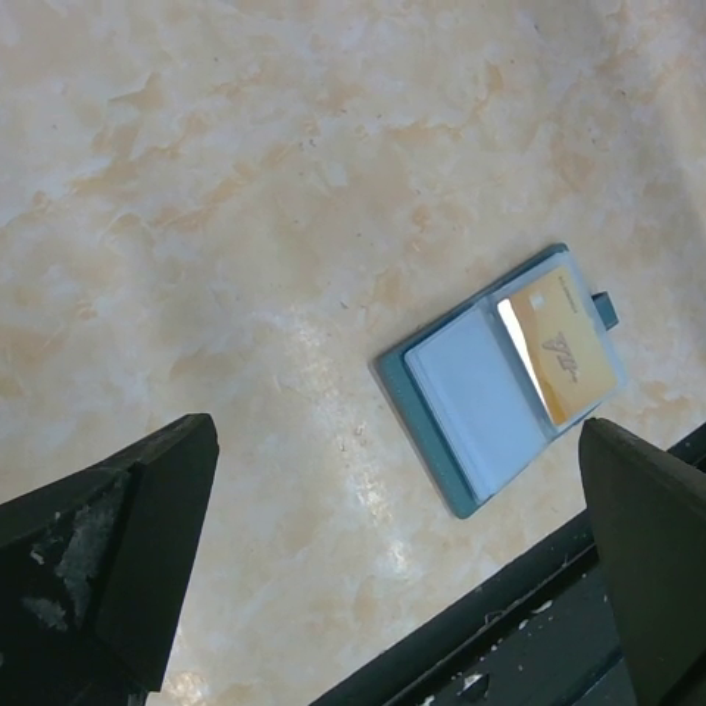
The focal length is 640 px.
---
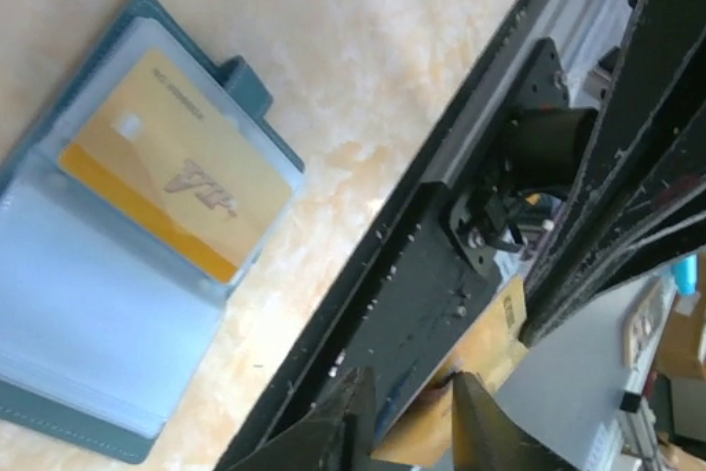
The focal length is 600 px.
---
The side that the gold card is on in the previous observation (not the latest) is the right.
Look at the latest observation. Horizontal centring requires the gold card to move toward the right.
